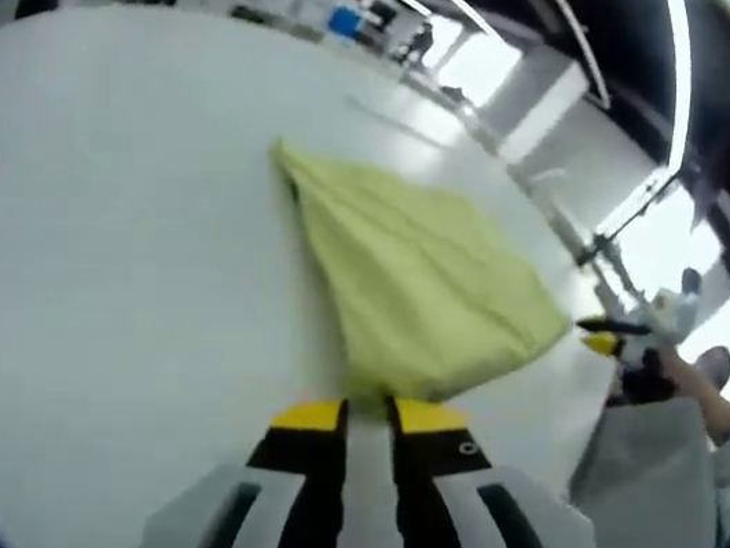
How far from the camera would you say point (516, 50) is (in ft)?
11.113

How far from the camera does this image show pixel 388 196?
10.05 inches

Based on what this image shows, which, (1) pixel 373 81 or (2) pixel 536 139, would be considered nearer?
(1) pixel 373 81

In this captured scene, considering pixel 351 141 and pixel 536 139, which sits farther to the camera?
pixel 536 139

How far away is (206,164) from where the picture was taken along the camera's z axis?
6.67 inches

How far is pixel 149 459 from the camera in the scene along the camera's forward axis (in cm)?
6.6

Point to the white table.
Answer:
(92, 271)

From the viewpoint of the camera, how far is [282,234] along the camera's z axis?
170 millimetres

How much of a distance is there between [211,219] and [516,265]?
0.335 m

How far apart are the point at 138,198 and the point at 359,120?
0.338 meters

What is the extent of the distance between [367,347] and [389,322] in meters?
0.019

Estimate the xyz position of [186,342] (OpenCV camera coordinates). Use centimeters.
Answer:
(-7.4, 2.8, 10.3)

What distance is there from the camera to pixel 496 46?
367.8 cm

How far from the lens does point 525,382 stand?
0.213m

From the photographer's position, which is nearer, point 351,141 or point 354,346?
point 354,346

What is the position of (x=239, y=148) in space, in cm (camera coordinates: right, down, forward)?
(-9.7, -9.8, 19.9)

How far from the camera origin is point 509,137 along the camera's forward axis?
368.3cm

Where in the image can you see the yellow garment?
[419, 289]

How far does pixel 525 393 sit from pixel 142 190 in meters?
0.312
